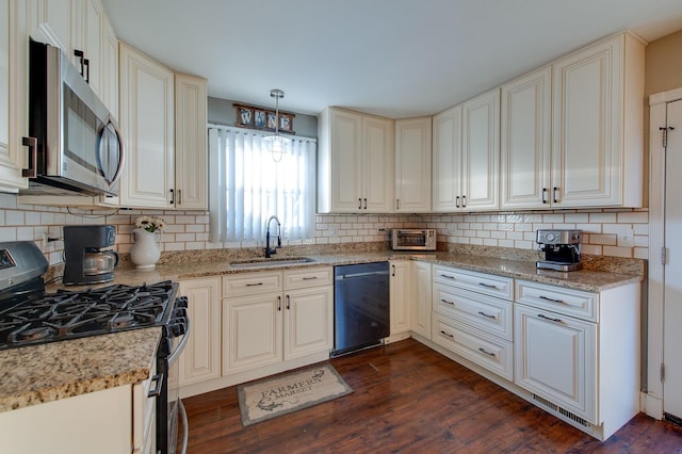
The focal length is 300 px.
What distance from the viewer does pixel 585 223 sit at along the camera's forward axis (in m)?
2.26

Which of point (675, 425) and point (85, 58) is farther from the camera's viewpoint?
point (675, 425)

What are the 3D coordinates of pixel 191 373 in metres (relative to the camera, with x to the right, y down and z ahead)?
(-1.09, 1.06, 2.16)

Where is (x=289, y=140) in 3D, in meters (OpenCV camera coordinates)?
(-0.54, -0.90, 3.11)

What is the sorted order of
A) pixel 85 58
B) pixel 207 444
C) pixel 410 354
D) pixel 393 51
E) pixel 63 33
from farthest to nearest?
pixel 410 354 > pixel 393 51 > pixel 207 444 > pixel 85 58 > pixel 63 33

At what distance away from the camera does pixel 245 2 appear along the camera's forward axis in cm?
158

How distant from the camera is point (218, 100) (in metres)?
2.79

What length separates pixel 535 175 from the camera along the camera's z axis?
7.48 feet

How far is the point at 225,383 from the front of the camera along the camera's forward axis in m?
2.33

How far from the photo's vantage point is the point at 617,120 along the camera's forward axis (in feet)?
6.04

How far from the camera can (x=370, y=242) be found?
3582 mm

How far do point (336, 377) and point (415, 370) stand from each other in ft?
2.24

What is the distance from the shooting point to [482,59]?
2.13m

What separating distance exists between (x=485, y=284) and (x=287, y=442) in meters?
1.77

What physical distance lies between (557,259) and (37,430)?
2806 millimetres

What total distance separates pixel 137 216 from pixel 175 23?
57.8 inches

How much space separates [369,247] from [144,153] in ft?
7.83

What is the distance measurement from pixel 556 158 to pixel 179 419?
10.2 feet

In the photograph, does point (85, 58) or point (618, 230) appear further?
point (618, 230)

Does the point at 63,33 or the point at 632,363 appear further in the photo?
the point at 632,363

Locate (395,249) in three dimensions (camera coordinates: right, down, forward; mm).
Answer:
(635, 265, 3449)

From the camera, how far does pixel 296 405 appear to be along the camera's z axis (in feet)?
6.79

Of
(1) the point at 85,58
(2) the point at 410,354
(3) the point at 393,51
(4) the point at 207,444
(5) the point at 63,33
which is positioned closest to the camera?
(5) the point at 63,33
